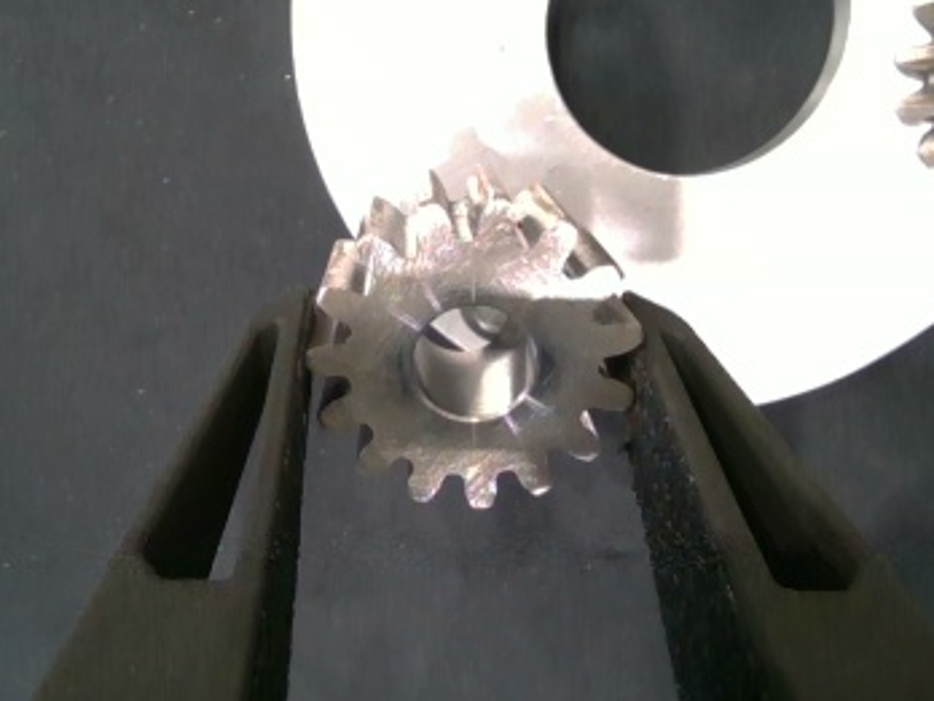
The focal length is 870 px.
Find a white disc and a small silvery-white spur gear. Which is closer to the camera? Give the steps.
White disc: pixel (814, 251), depth ≈ 15.6 cm
Small silvery-white spur gear: pixel (476, 310), depth ≈ 11.2 cm
Compare the depths: 11.2 < 15.6
Closer: small silvery-white spur gear
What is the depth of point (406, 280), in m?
0.107
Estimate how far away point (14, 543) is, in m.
0.187
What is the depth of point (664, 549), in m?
0.098
